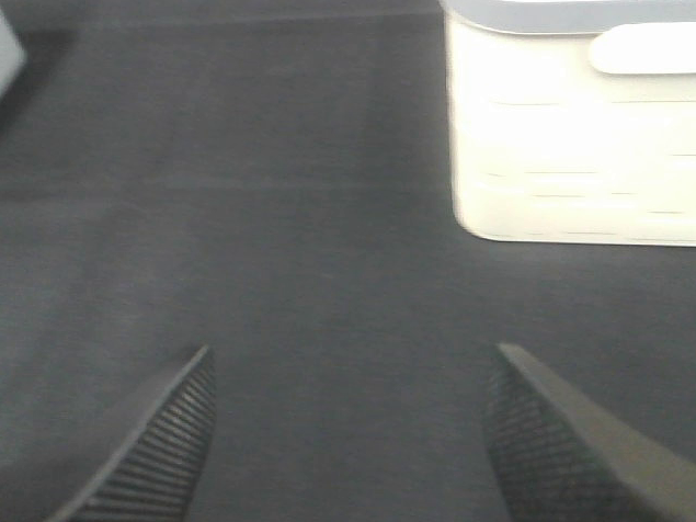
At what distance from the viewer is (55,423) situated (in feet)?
1.28

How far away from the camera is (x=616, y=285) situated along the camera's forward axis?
41.6 cm

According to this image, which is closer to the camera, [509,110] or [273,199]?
[509,110]

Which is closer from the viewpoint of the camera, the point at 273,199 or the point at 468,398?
the point at 468,398

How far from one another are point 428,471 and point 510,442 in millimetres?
255

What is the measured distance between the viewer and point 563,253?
0.44m

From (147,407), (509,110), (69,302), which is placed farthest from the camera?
(69,302)

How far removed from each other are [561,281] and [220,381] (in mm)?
266

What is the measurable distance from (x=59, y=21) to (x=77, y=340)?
518mm

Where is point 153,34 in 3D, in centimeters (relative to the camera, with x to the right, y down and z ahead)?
(-24.5, -28.6, 68.9)

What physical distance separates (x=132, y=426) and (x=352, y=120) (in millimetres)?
502

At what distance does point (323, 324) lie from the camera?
1.375 ft

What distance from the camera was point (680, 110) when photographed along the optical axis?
318mm

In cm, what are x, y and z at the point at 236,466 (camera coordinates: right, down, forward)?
(-7.2, 13.2, 36.1)

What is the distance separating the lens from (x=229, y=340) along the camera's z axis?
1.373ft

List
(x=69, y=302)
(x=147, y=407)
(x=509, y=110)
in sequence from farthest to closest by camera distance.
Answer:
(x=69, y=302)
(x=509, y=110)
(x=147, y=407)

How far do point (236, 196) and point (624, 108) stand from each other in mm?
326

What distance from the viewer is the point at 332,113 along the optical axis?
0.57 meters

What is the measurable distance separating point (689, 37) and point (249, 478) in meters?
0.35

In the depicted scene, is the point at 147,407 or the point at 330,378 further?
the point at 330,378

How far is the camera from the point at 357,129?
0.55 metres

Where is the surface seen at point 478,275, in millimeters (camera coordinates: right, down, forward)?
(103, 12, 432)

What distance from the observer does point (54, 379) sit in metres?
0.41
